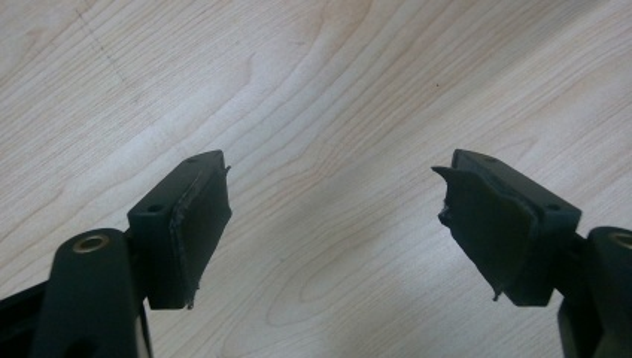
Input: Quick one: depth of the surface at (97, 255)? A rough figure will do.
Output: ~66mm
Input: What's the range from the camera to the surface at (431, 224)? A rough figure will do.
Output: ~173mm
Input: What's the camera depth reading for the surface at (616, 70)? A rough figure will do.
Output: ~177mm
